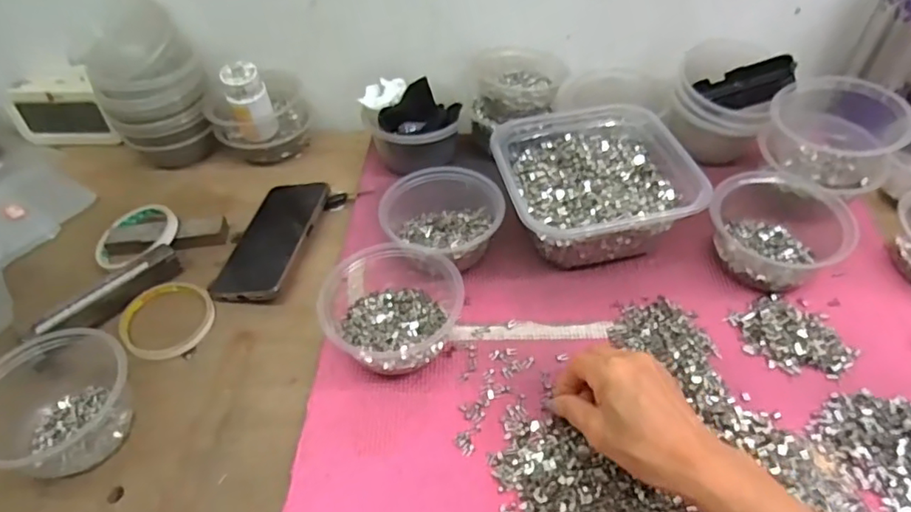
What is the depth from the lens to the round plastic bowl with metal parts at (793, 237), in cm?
53.4
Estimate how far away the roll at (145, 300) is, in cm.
54.7
